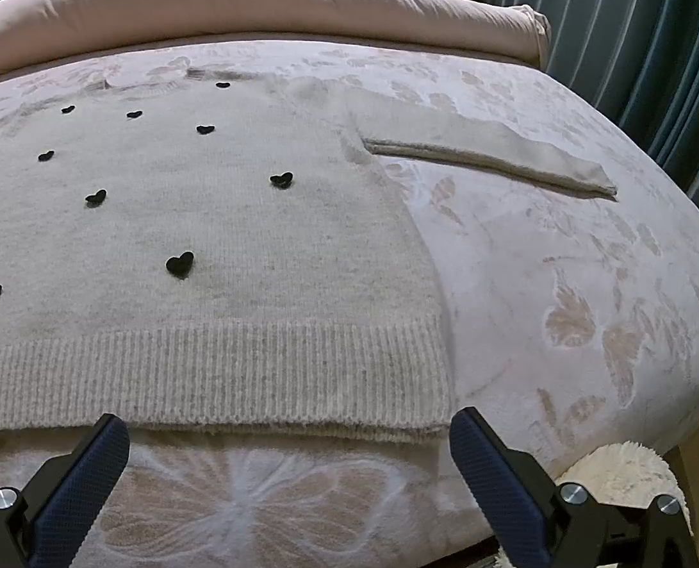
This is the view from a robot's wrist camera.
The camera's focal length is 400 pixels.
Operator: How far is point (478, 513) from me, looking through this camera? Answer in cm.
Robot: In this image, the depth of point (478, 513) is roughly 17.9 cm.
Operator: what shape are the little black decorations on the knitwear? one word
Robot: heart
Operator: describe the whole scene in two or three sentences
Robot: a pale knit top with small dark decorations is spread out on a bed with a light, patterned cover, one sleeve stretched out to the right. a pinkish padded roll runs along the far edge, with dark blue-green curtains behind it on the right. two gripper fingers poke in at the bottom, and something fluffy and cream sits in the lower right corner.
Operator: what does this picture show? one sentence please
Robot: a light knit sweater is laid out flat on a bed, with a gripper's two fingers at the bottom of the view.
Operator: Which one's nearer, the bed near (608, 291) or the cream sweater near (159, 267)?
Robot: Depth-wise, of the bed near (608, 291) and the cream sweater near (159, 267), the nearer is the cream sweater.
